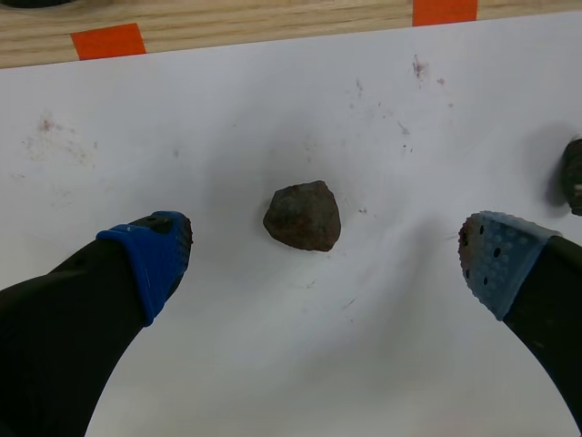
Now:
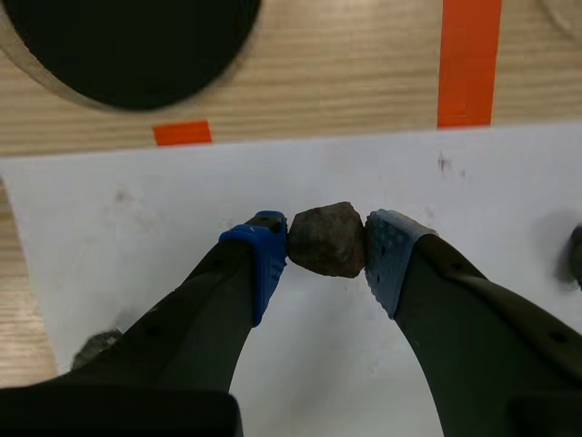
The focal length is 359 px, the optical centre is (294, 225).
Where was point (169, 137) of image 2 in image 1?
[93, 48]
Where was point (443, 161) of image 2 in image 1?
[419, 66]
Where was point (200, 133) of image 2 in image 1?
[130, 41]
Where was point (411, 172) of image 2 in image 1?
[383, 82]
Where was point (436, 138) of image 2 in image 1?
[412, 37]
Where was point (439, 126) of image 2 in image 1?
[415, 20]
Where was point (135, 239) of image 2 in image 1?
[70, 175]
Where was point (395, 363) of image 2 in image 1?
[372, 301]
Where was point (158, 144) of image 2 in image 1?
[80, 57]
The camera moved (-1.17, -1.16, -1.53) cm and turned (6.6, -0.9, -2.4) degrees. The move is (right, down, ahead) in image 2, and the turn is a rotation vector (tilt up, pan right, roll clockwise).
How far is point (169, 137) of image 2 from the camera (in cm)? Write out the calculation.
Match in image 1: (93, 48)
Lens distortion: small
Corrected for the turn = (93, 48) rotated by (-6.6, 0.9, 2.4) degrees = (116, 91)
Parallax in x = 116 − 169 = -53 px
Pixels from centre = 116 − 294 = -178 px
Depth = (focal length × move right − pixels from centre × move ahead) / parallax = (359 × (-1.17) − (-178) × (-1.53)) / (-53) = (-420.03 − 272.34) / (-53) = -692.37 / (-53) = 13.1 cm
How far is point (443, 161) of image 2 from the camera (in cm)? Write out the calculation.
Match in image 1: (419, 66)
Lens distortion: small
Corrected for the turn = (419, 66) rotated by (-6.6, 0.9, 2.4) degrees = (425, 118)
Parallax in y = 118 − 161 = -43 px
Pixels from centre = 118 − 225 = -107 px
Depth = (focal length × move down − pixels from centre × move ahead) / parallax = (359 × (-1.16) − (-107) × (-1.53)) / (-43) = (-416.44 − 163.71) / (-43) = -580.15 / (-43) = 13.5 cm
